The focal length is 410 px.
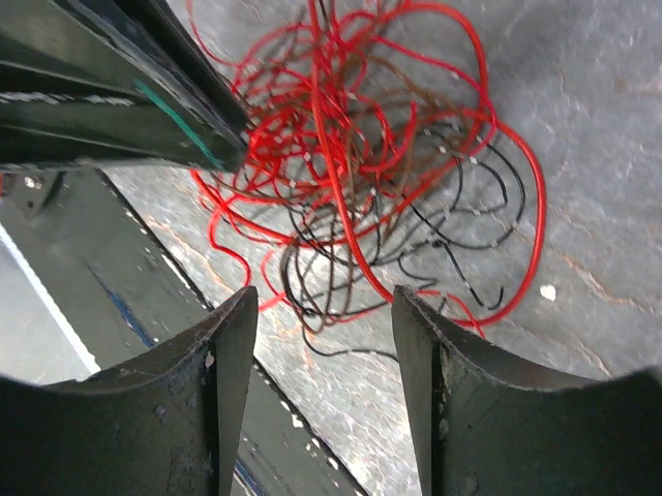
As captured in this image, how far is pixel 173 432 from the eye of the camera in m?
0.069

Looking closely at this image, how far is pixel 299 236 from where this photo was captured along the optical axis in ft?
0.745

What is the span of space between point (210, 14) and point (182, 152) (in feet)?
0.582

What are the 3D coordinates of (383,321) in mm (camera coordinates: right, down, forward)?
(29, 40, 219)

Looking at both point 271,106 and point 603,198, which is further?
point 271,106

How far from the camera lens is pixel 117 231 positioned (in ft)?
0.984

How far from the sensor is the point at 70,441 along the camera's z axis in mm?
47

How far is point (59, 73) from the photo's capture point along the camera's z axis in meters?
0.099

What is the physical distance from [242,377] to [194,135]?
74mm

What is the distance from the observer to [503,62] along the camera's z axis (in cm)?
18.6

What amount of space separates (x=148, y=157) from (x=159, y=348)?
63mm

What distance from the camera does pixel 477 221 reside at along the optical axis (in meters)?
0.195

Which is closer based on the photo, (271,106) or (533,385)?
(533,385)

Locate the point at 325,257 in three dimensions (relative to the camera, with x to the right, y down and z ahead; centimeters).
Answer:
(-0.2, 0.5, 23.1)

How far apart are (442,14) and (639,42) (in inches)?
3.31

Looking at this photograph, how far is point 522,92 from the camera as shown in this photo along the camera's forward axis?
0.183 meters

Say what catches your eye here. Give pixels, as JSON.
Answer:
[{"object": "cables", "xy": [362, 154]}]

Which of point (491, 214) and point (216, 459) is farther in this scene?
point (491, 214)
